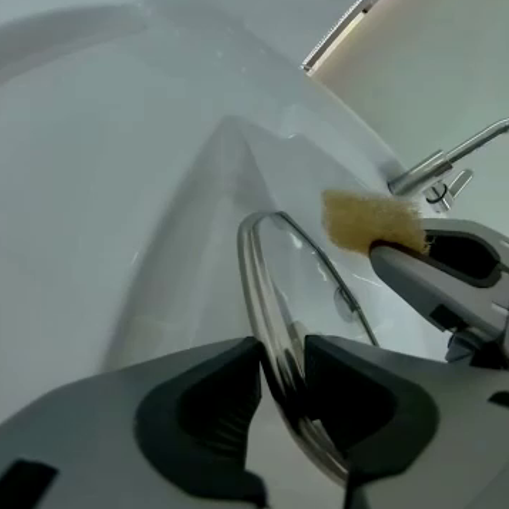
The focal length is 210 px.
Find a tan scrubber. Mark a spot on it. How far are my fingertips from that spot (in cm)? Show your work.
Where the fingertips would meet: pixel (295, 333), depth ≈ 11.0 cm
Tan scrubber: pixel (355, 221), depth ≈ 15.1 cm
Ahead = object depth - fingertip depth = 15.1 - 11.0 = 4.1 cm
Right of the fingertips ≈ 4.6 cm
Down from the fingertips ≈ -6.3 cm
Total distance = √(ahead² + right² + down²) = √(4.1² + 4.6² + (-6.3)²) = 8.8 cm
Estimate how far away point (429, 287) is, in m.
0.112
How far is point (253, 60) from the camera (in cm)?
23.8
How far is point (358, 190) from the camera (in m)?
0.282
